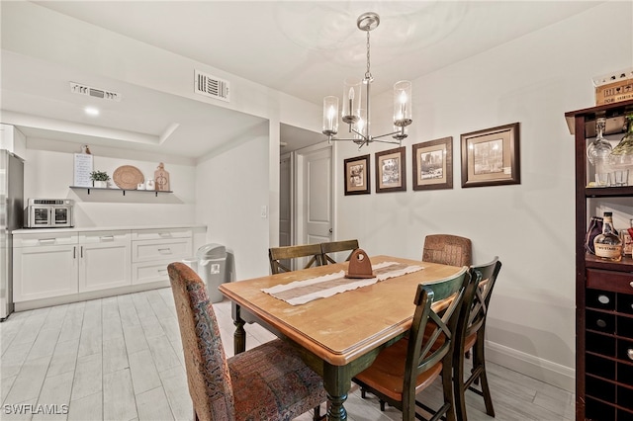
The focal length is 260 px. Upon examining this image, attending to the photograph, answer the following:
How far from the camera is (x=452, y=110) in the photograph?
7.84 feet

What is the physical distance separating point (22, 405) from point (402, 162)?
337 cm

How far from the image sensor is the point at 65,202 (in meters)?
3.50

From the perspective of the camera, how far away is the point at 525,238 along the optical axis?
1972mm

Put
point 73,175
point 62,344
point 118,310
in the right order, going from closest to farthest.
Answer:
point 62,344 < point 118,310 < point 73,175

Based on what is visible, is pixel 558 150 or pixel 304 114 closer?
pixel 558 150

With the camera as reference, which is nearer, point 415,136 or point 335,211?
point 415,136

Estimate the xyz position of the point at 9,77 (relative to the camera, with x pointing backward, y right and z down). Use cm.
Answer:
(-208, -245, -106)

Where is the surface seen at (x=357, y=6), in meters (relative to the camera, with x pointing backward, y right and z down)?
(-1.70, 0.27, -1.33)

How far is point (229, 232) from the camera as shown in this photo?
12.3 feet

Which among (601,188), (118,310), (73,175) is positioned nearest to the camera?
(601,188)

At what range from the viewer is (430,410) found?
1.31 meters

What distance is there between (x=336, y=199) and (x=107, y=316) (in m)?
3.01

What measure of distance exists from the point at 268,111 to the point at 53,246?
3.12m

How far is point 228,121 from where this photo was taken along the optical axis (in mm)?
2926

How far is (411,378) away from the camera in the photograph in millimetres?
987

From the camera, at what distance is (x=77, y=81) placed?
2.06 metres

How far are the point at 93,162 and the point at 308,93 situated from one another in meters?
3.48

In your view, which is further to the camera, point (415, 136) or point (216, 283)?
point (216, 283)

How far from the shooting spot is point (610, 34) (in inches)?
65.5

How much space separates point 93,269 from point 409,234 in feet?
13.3

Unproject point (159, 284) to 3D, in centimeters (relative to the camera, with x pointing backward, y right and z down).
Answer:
(-402, -242, 114)

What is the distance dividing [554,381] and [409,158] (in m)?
2.07
